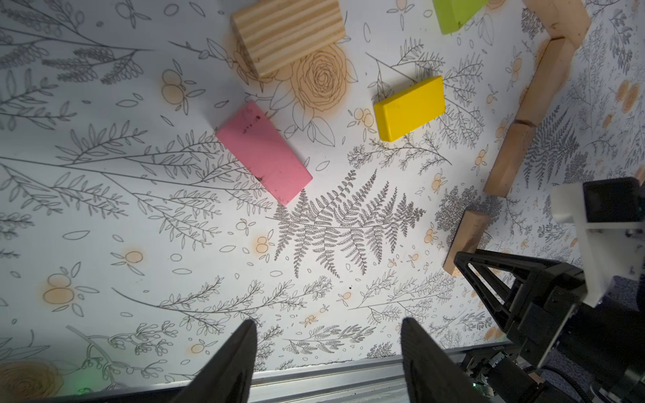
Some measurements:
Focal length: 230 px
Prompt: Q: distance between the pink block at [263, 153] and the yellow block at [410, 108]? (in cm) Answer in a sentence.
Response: The yellow block at [410, 108] lies at a distance from the pink block at [263, 153] of about 11.5 centimeters.

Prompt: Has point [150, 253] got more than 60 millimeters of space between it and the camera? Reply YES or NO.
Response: YES.

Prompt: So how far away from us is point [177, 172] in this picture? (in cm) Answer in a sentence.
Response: The distance between the lens and point [177, 172] is 13.8 centimeters.

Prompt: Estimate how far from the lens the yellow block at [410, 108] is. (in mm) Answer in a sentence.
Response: The depth of the yellow block at [410, 108] is 174 millimeters.

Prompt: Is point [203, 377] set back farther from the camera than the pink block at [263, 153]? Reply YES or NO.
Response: NO.

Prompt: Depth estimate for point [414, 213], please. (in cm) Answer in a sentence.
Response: Point [414, 213] lies at roughly 23.2 centimeters from the camera.

